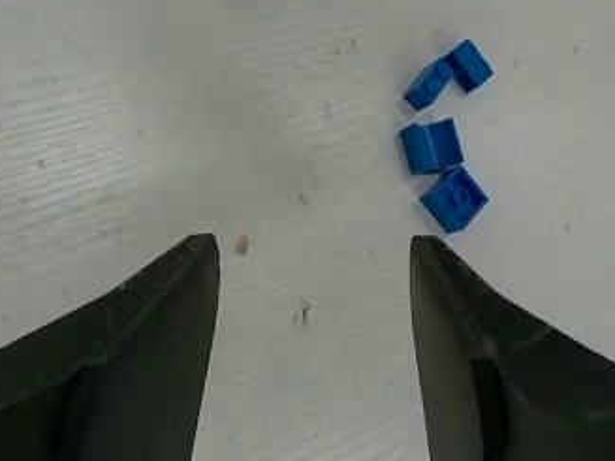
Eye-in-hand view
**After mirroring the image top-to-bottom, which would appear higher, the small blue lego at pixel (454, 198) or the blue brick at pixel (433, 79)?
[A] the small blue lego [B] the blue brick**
A

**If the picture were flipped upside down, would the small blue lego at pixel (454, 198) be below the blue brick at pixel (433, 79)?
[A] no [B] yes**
A

